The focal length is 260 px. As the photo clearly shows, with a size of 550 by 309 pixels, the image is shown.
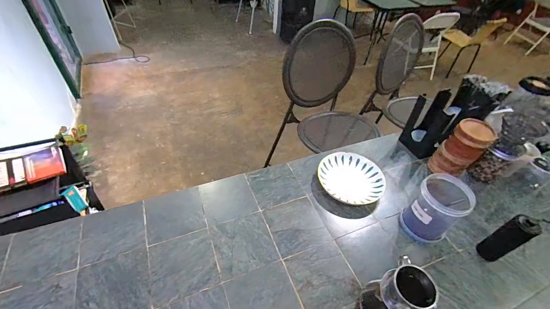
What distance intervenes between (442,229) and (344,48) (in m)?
0.921

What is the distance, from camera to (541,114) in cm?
123.6

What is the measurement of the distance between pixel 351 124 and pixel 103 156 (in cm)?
209.0

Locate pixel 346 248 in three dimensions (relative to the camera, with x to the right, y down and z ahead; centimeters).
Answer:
(19.1, 24.9, 70.4)

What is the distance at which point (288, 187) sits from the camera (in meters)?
0.831

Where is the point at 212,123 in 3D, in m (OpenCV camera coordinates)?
(-0.608, -0.309, 2.595)

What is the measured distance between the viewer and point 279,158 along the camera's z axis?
237.2cm

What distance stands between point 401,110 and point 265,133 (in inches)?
52.89

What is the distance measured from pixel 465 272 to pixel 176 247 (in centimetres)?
74.0

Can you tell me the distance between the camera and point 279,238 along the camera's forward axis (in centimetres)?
70.5

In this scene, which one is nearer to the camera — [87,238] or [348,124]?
[87,238]

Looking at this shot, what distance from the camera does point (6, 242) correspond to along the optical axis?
65.1 centimetres

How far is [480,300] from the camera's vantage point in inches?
24.88

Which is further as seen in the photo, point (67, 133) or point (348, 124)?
point (67, 133)

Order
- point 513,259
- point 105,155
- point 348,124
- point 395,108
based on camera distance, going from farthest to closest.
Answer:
point 105,155 > point 348,124 > point 395,108 > point 513,259

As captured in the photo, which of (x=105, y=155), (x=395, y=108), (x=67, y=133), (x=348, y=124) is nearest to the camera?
(x=395, y=108)

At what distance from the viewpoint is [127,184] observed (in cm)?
207.6

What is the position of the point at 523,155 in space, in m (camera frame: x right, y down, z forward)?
(0.789, 0.004, 0.841)

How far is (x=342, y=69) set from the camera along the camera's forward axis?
1.338 m

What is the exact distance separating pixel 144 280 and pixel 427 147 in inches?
37.50

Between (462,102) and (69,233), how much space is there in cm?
131.8

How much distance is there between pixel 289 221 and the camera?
2.434ft
